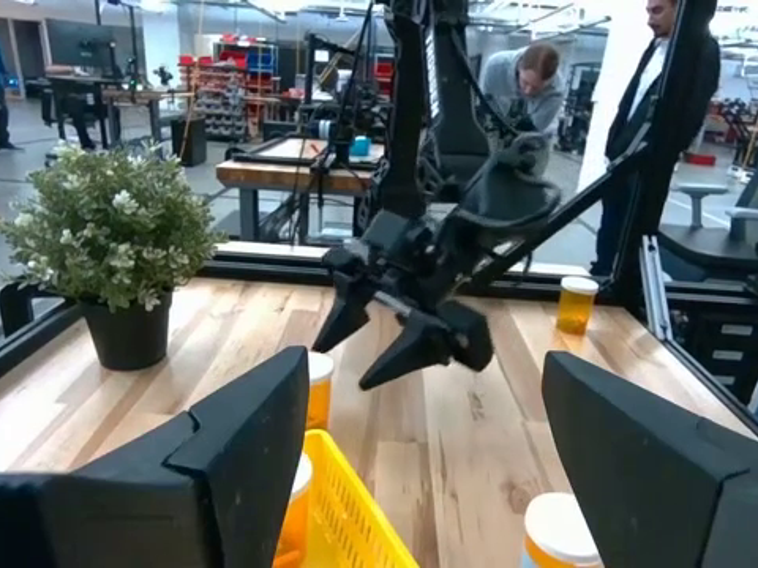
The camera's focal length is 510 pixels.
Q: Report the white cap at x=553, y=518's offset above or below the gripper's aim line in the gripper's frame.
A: Down by 6.3 inches
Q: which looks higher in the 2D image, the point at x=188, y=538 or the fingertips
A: The fingertips
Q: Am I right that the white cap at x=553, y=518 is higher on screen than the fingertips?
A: No
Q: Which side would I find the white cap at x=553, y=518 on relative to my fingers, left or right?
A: Right
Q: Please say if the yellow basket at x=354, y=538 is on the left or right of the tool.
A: Left
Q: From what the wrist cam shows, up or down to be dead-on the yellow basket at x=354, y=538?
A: Down
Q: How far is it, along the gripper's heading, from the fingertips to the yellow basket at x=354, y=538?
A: 5.4 inches
